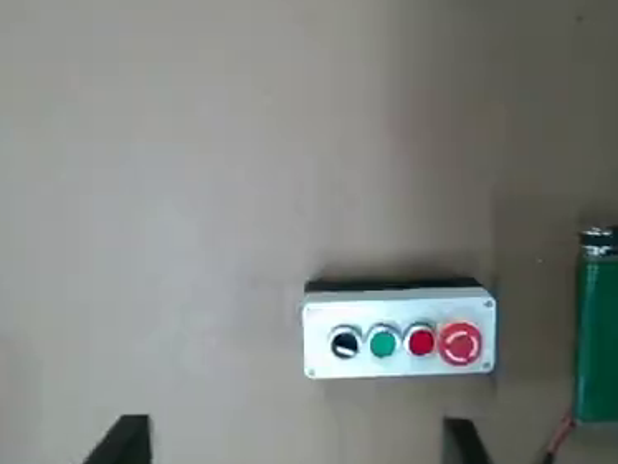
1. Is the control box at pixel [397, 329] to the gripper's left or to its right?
I'd say right.
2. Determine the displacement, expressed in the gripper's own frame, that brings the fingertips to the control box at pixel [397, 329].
It's 5.8 centimetres right, 8.7 centimetres down and 40.0 centimetres forward in the gripper's frame.
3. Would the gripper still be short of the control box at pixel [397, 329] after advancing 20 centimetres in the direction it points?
yes
